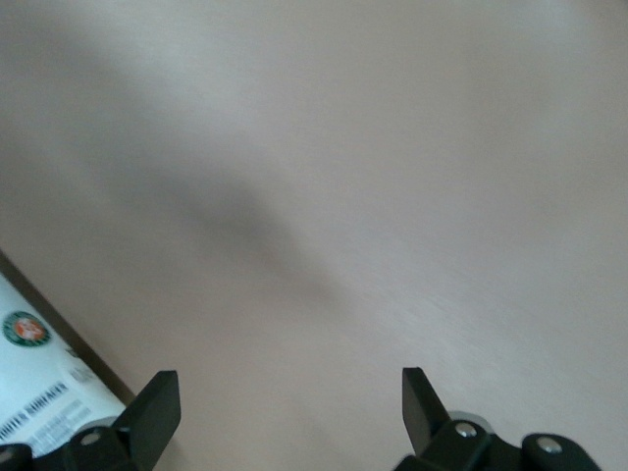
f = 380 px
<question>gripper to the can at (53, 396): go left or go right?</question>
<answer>Left</answer>
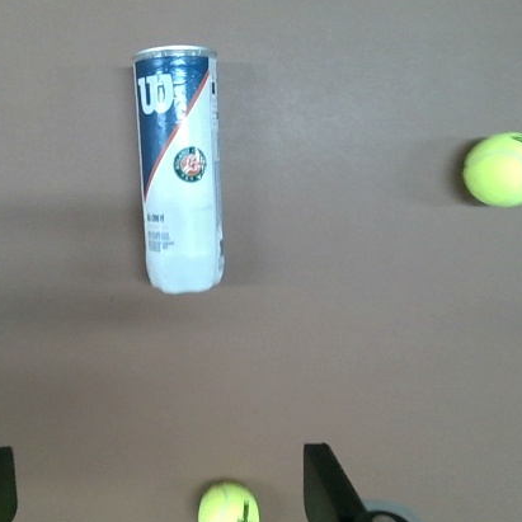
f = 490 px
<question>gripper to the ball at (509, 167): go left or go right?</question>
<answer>Right</answer>
